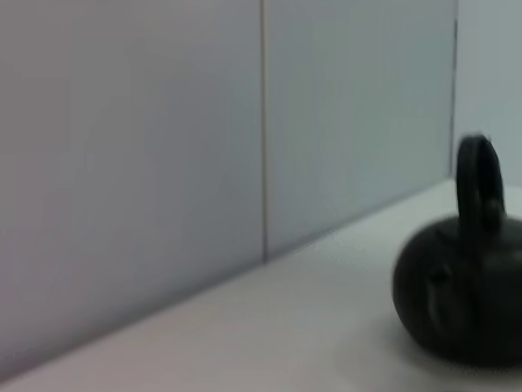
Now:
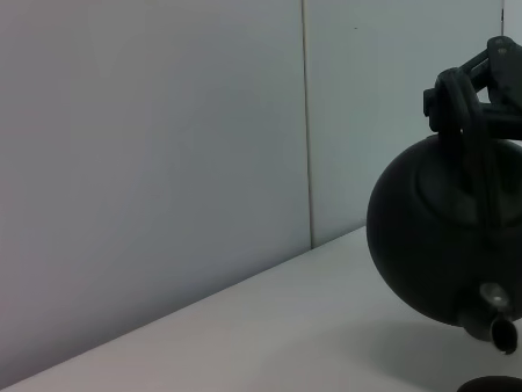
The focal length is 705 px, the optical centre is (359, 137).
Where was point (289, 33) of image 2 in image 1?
[247, 43]
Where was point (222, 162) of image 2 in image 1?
[176, 174]
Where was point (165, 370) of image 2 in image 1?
[117, 389]
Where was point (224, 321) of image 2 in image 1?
[177, 337]
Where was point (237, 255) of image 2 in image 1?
[189, 268]
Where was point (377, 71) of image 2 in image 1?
[333, 81]
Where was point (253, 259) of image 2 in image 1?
[206, 271]
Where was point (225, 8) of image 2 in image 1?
[183, 18]
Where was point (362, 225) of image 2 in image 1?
[315, 235]
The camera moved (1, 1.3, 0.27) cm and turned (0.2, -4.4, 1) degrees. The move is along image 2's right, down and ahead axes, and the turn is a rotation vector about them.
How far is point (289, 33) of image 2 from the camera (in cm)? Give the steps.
Match in image 1: (247, 43)
Lens distortion: small
Corrected for the turn = (247, 43) rotated by (-0.2, 4.4, -1) degrees = (300, 48)
Parallax in y = 48 - 33 = 15 px
Pixels from centre = 48 - 137 = -89 px
Depth = (focal length * move down - pixels from centre * move ahead) / parallax = (705 * 1.3 - (-89) * 0.27) / 15 = (916.5 - (-24.03)) / 15 = 940.53 / 15 = 62.7 cm
